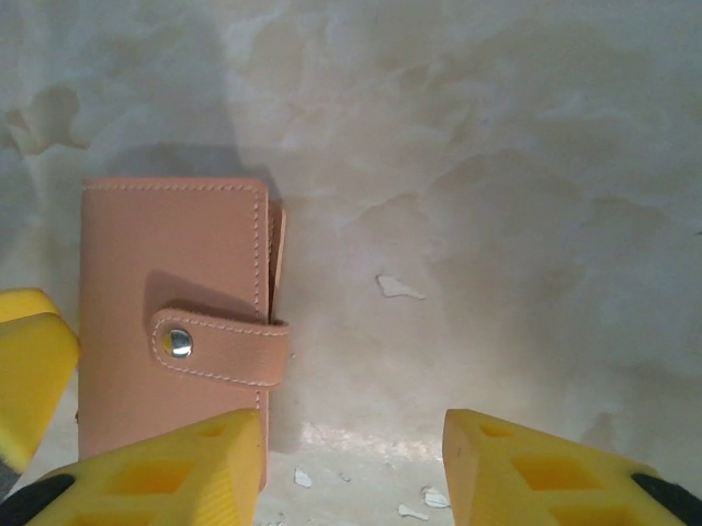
fingertip advance needed to reach the shiny metal snap (inches) = 1.7
the shiny metal snap left or right of hand = left
